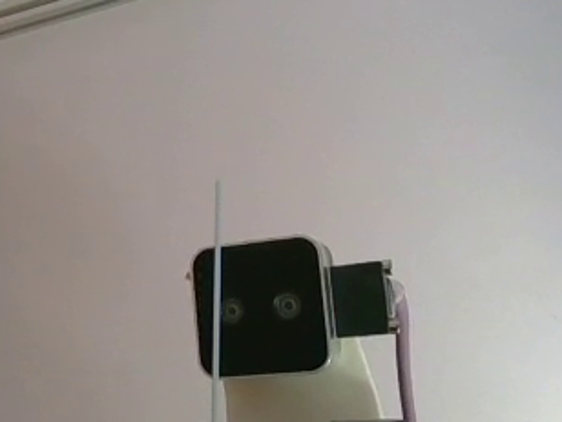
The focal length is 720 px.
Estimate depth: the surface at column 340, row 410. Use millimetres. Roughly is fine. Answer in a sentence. From the lens, the surface at column 340, row 410 is about 216 mm away.
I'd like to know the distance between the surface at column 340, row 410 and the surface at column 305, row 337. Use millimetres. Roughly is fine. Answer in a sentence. The distance from the surface at column 340, row 410 to the surface at column 305, row 337 is 25 mm.
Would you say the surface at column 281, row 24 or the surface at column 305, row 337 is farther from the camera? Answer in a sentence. Comparing the surface at column 305, row 337 and the surface at column 281, row 24, the more distant object is the surface at column 281, row 24.
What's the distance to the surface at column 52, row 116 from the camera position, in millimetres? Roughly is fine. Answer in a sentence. The distance from the camera to the surface at column 52, row 116 is 796 mm.
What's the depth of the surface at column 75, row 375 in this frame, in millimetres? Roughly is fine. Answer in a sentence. The camera sees the surface at column 75, row 375 at a depth of 718 mm.
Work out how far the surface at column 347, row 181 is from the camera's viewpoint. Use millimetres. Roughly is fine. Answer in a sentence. The camera's distance to the surface at column 347, row 181 comes out to 757 mm.
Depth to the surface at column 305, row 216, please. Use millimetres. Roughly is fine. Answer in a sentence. From the viewpoint of this photo, the surface at column 305, row 216 is 751 mm away.
